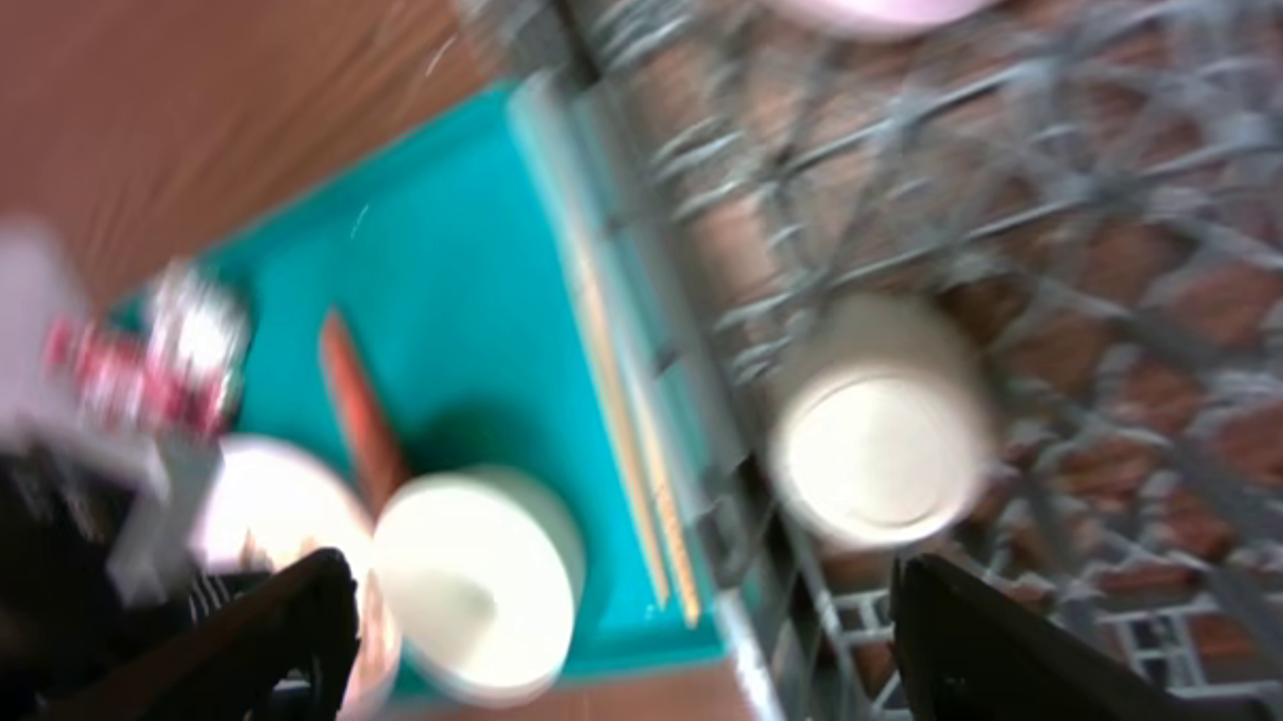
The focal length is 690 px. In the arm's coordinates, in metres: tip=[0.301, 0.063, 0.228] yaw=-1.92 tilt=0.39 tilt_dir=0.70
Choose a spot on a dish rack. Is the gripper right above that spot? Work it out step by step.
Dish rack: at (1035, 166)
Going straight down, the gripper lands at: (799, 299)
Offset right in the picture ≈ 0.084 m
Offset up in the picture ≈ 0.057 m
Picture right, in the arm's axes = (cos(yaw), sin(yaw)) = (cos(-1.92), sin(-1.92)) = (-0.342, -0.940)
Picture up, in the arm's axes = (-sin(yaw), cos(yaw)) = (0.940, -0.342)
Move = offset right × picture right + offset up × picture up = 0.084 × (-0.342, -0.940) + 0.057 × (0.940, -0.342) = (0.025, -0.098) m
Target = tip + move = (0.301, 0.063) + (0.025, -0.098) = (0.326, -0.035) m
Distance to move = √(0.025² + (-0.098)²) = 0.101 m
Lined up (within 0.02 m)? 0.101 ≥ 0.02, so no
